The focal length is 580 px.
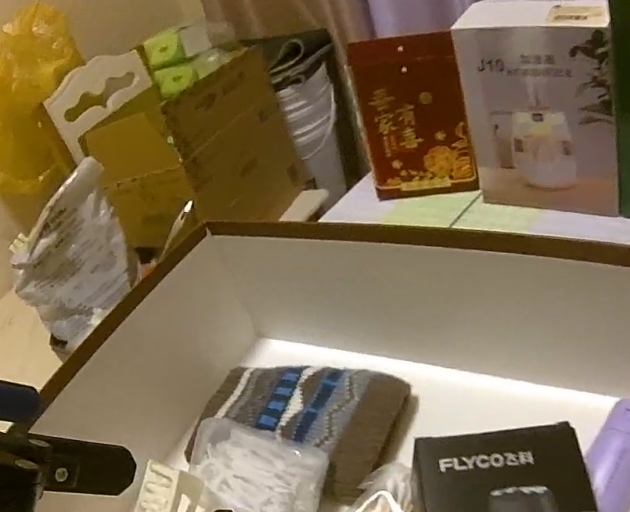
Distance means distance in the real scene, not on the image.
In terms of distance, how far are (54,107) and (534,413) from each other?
1.233m

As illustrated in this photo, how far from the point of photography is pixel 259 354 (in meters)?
0.461

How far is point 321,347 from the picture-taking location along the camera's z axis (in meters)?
0.441

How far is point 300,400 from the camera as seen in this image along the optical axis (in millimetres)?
373

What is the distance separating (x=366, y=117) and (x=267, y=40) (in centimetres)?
116.1

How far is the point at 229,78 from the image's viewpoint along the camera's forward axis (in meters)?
1.186

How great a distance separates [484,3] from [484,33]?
0.188 feet

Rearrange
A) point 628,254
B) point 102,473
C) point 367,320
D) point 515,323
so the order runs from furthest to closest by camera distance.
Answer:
1. point 367,320
2. point 515,323
3. point 628,254
4. point 102,473

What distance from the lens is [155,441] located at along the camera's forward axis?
1.283 ft

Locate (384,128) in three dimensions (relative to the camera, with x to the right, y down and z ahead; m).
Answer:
(0.064, -0.125, 0.555)

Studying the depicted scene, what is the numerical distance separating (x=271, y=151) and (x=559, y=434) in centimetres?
112.9

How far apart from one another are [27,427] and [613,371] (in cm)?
32.7

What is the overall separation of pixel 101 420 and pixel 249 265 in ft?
0.497

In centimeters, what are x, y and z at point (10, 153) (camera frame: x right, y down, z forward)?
(-72.9, -27.4, 125.8)

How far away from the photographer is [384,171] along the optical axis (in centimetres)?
58.2

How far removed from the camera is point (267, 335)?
47.0cm

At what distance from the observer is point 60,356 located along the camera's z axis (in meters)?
1.022

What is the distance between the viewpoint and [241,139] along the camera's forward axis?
1215 millimetres

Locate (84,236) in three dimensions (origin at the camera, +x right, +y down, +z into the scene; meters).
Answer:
(-0.427, -0.050, 1.032)

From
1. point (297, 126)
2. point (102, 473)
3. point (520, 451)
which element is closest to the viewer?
point (102, 473)

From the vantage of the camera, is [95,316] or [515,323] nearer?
[515,323]

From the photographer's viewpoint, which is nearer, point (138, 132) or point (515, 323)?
point (515, 323)
